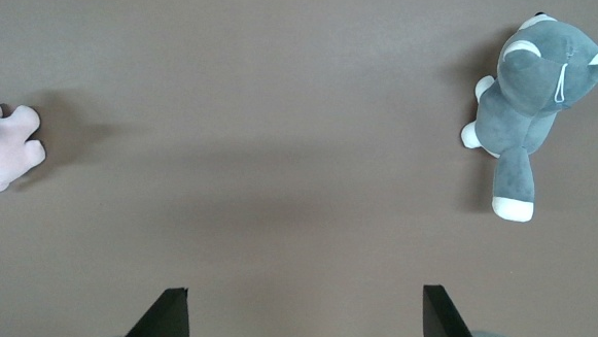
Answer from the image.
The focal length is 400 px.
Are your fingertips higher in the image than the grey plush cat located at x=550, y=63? No.
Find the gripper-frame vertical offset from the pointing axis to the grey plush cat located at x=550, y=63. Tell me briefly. The gripper should go 12.2 cm up.
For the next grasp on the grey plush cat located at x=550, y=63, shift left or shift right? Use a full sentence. From the hand's current position, the grey plush cat located at x=550, y=63 is to the right.
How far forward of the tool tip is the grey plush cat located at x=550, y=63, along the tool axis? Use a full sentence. The along-axis distance from the fingertips to the grey plush cat located at x=550, y=63 works out to 31.0 cm.
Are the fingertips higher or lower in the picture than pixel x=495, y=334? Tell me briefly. The fingertips are higher in the picture.
